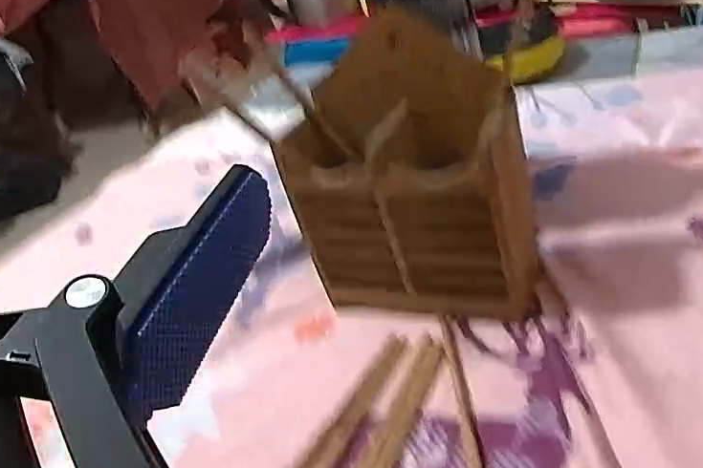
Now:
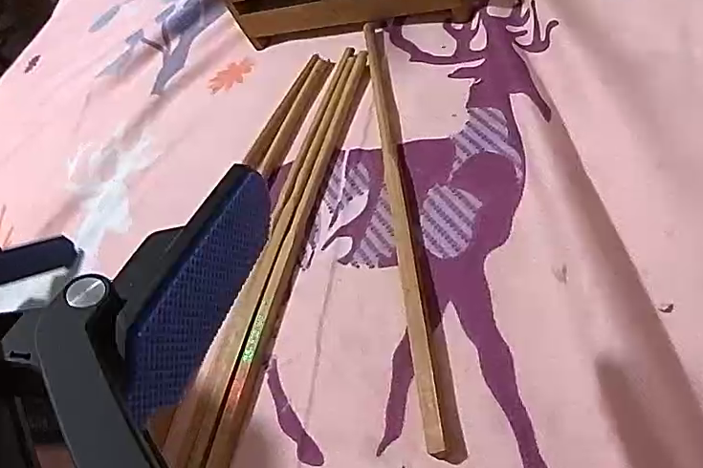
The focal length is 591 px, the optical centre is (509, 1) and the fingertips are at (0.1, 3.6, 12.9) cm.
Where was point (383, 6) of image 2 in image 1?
[455, 304]
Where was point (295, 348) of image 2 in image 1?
out of view
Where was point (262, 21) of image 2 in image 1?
[350, 293]
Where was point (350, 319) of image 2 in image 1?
out of view
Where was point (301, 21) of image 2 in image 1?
[383, 299]
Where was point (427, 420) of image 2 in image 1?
out of view
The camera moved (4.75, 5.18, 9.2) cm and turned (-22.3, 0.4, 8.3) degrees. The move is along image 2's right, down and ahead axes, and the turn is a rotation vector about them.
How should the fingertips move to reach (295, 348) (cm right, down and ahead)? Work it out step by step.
Match in image 1: out of view, so can't triangulate
Depth by eye ≈ 17.1 cm
Right of the camera ≈ -7.5 cm
Down from the camera ≈ 12.2 cm
Offset = (right, down, depth) - fingertips = (-7.5, 12.2, 17.1) - (0.1, 3.6, 12.9) = (-7.6, 8.6, 4.2) cm
Between the fingers? no
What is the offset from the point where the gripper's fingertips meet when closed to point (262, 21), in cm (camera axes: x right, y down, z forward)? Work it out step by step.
Match in image 1: (350, 293)
Lens distortion: large, but it has little effect on this depth
With the camera's turn undone = (350, 293) rotated by (22.3, -0.4, -8.3) degrees = (386, 61)
Shift in x = 386 - 262 = 124 px
Pixels from centre = 386 - 509 = -123 px
Depth = (focal length × move right - pixels from centre × move ahead) / shift = (591 × 4.75 - (-123) × 9.2) / 124 = (2807.25 - (-1131.6)) / 124 = 3938.85 / 124 = 31.8 cm
Right of the camera ≈ -14.2 cm
Down from the camera ≈ 1.1 cm
Offset = (right, down, depth) - fingertips = (-14.2, 1.1, 31.8) - (0.1, 3.6, 12.9) = (-14.3, -2.5, 18.9) cm
Between the fingers? no
